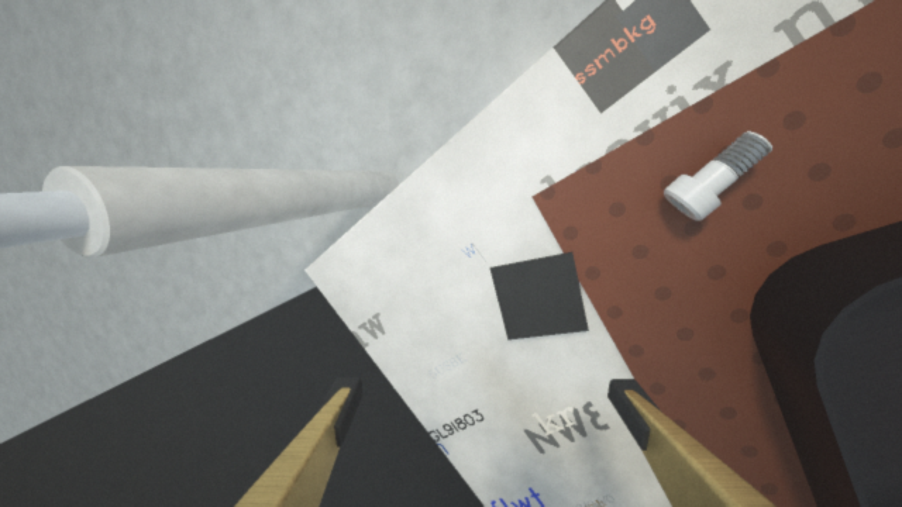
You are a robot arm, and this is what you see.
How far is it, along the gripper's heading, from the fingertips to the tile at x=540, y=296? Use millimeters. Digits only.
103

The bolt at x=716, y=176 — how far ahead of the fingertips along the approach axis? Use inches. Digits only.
2.7

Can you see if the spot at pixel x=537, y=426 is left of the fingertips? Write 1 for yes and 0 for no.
0

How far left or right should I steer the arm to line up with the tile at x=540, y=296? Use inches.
right by 1.9

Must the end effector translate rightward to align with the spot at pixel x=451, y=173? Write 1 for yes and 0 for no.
0

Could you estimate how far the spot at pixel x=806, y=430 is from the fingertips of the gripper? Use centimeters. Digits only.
19.8

